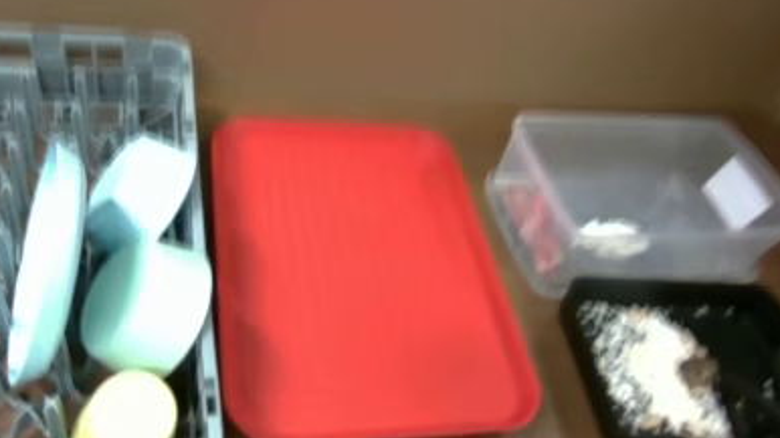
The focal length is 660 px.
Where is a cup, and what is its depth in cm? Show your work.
Pixel: (126, 418)
Opposite edges: (75, 421), (176, 421)
Size in the image = 176 − 75 = 101 px
Physical size ≈ 6.8 cm
Depth = focal length × physical size / size in the image = 660 × 6.8 / 101 = 44.4 cm
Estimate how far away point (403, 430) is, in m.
0.574
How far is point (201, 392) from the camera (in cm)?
48.5
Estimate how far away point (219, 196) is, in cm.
70.2
